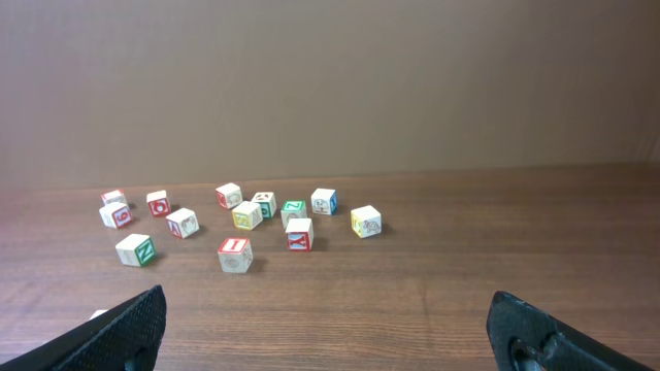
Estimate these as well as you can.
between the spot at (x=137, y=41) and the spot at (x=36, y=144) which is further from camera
The spot at (x=36, y=144).
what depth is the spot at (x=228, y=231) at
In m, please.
0.491m.
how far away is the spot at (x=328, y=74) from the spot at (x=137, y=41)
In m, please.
0.327m.
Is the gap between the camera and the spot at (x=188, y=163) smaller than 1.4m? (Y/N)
Y.
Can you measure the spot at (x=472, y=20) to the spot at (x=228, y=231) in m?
0.493m.
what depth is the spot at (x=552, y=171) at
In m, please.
0.583m.
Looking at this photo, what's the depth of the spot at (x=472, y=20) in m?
0.515m.
